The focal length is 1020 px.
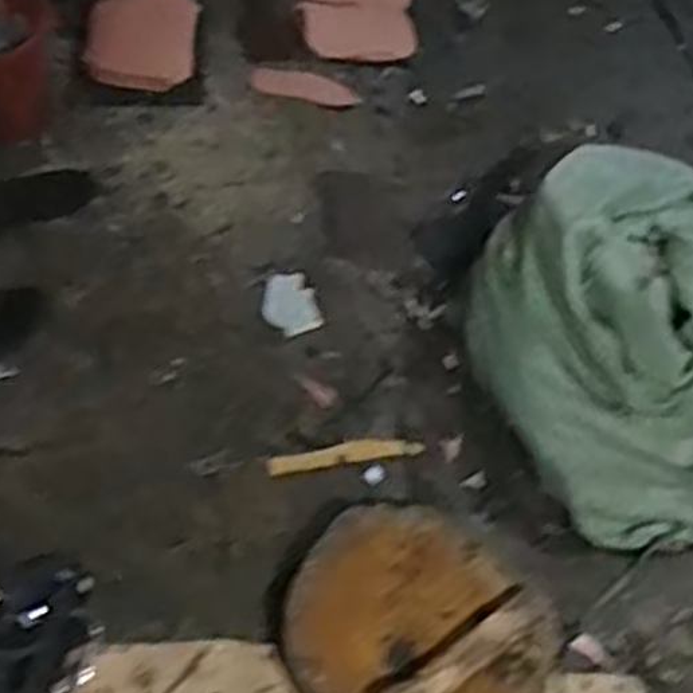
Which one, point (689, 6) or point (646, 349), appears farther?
point (689, 6)

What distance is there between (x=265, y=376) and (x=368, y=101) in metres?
0.753

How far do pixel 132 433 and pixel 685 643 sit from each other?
2.826ft

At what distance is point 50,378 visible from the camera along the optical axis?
1.613 meters

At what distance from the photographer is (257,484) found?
5.087ft

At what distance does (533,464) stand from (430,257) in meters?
0.444

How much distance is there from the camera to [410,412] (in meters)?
1.717

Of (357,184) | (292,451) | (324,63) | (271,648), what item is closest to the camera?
(271,648)

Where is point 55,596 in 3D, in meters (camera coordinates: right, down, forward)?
(-0.380, 0.326, 1.350)

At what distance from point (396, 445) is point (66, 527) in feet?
1.669

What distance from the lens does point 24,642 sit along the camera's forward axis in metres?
1.190

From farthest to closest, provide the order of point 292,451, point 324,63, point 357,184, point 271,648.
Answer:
point 324,63
point 357,184
point 292,451
point 271,648

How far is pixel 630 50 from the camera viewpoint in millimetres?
2316

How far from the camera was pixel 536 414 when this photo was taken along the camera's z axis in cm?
162.8

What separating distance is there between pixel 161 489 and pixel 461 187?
2.846 ft

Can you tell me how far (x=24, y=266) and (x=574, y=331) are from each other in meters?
0.911

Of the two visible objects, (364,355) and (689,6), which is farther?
(689,6)

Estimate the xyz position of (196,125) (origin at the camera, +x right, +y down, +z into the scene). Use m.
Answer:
(-0.290, -0.428, 1.949)

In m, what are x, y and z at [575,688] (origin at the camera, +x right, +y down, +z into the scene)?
(0.309, 0.461, 1.426)

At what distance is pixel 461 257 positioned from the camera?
1889 mm

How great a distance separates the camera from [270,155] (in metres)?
1.946

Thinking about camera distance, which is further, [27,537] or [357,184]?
[357,184]

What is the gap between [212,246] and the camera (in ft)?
5.899
